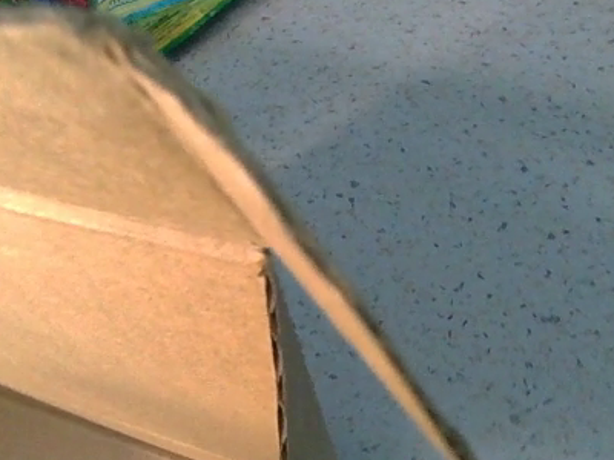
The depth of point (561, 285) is 10.0 inches.
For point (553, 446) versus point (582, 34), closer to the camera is point (553, 446).
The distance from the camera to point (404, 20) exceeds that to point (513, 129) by 1.9 inches.
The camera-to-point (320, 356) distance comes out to 10.1 inches.
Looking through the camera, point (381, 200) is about 11.4 inches away.
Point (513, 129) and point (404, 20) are 3.7 inches apart.
